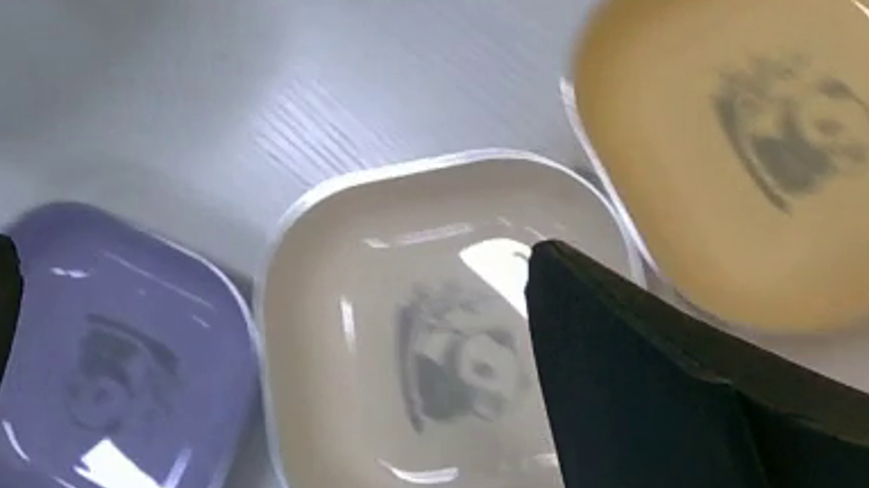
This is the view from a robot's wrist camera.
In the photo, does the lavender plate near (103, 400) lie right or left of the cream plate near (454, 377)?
left

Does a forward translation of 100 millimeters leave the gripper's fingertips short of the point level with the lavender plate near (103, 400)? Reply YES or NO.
NO

